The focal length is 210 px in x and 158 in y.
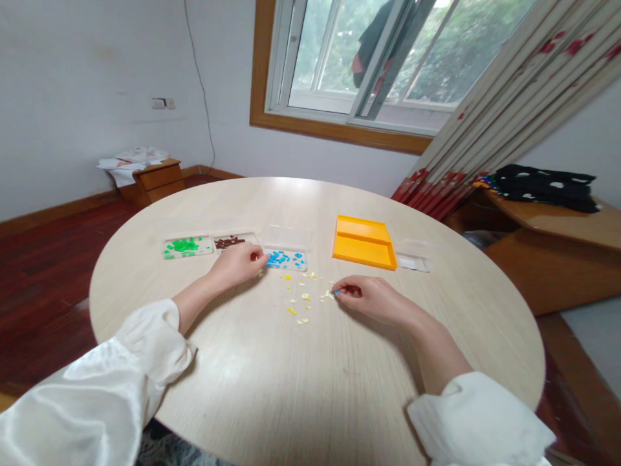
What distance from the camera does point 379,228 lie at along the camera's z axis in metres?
0.588

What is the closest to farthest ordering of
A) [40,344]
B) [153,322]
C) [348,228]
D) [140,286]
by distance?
[153,322]
[140,286]
[348,228]
[40,344]

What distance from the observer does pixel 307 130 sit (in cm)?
168.3

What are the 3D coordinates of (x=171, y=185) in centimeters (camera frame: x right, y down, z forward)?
(-114.2, -52.6, 151.0)

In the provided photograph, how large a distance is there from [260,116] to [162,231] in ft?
5.968

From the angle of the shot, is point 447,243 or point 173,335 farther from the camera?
point 447,243

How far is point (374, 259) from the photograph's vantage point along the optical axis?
475 mm

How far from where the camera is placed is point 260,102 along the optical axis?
1.641m

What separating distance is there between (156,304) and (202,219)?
11.62 inches

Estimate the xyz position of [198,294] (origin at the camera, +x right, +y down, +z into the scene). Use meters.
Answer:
(-0.148, 0.108, 0.246)

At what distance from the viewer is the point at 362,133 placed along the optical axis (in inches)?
65.42

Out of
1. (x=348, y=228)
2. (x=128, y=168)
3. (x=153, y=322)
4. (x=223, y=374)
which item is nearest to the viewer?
(x=153, y=322)

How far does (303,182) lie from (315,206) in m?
0.234

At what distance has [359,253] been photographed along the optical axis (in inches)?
18.79

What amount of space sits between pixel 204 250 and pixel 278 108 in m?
1.842

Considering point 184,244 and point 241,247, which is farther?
point 184,244

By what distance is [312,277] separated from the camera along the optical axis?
390mm

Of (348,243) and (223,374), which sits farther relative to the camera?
(348,243)

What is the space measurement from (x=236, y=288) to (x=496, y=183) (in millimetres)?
1576

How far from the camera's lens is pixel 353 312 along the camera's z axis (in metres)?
0.352

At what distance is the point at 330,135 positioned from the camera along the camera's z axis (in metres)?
1.686

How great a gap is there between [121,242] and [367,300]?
0.460m

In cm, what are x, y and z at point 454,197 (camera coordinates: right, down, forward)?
(99.6, -33.7, 175.5)
